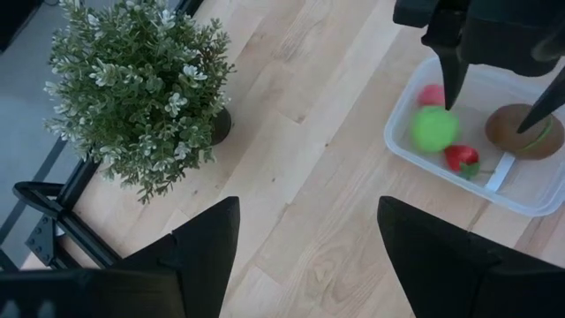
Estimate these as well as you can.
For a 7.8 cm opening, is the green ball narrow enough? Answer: Yes
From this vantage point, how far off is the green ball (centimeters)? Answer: 30.9 cm
